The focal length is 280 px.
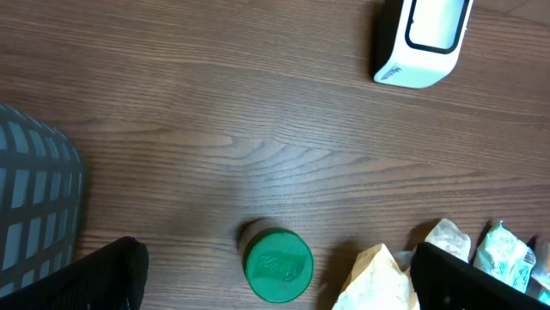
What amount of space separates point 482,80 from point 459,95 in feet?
0.17

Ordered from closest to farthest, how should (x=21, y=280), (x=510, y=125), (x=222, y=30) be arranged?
(x=21, y=280) → (x=222, y=30) → (x=510, y=125)

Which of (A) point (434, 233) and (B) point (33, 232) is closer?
(B) point (33, 232)

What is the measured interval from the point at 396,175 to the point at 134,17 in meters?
0.39

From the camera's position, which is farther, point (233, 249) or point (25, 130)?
point (233, 249)

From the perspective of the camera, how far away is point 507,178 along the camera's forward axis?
0.42 m

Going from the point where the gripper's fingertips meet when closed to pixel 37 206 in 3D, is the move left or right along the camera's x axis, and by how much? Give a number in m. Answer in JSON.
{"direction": "left", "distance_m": 0.168}

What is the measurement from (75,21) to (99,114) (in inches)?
4.35

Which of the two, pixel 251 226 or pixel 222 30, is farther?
pixel 222 30

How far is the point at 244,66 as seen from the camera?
1.159 ft

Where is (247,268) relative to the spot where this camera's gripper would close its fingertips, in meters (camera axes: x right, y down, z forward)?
(-0.025, 0.068, 0.158)

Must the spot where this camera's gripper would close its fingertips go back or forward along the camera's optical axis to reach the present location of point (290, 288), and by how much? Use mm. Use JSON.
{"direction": "forward", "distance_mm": 165}

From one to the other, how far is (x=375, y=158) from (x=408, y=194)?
7.0 cm

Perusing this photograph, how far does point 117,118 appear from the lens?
31.9 centimetres

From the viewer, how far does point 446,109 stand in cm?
40.7

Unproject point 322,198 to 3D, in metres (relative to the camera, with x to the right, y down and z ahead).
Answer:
(0.060, 0.055, 0.361)

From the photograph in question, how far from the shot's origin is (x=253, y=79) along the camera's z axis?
0.35 m

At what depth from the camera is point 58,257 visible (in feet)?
0.79

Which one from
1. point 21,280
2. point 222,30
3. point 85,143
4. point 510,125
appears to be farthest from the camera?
point 510,125

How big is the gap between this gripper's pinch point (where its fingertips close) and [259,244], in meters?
0.17

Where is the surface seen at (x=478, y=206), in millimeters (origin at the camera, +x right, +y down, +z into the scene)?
(297, 74, 406)

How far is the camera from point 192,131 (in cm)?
33.5

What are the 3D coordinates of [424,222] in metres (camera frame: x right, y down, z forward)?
(0.206, 0.093, 0.387)

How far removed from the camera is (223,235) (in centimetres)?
33.3

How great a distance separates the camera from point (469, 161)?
0.41 metres

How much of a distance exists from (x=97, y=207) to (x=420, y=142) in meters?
0.42

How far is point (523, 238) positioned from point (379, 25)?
15.14 inches
